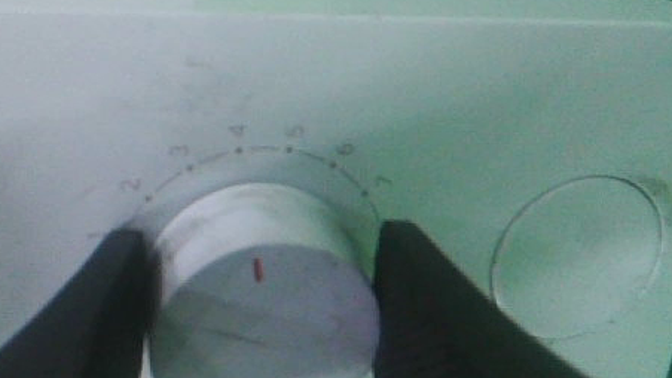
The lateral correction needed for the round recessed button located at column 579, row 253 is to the right.
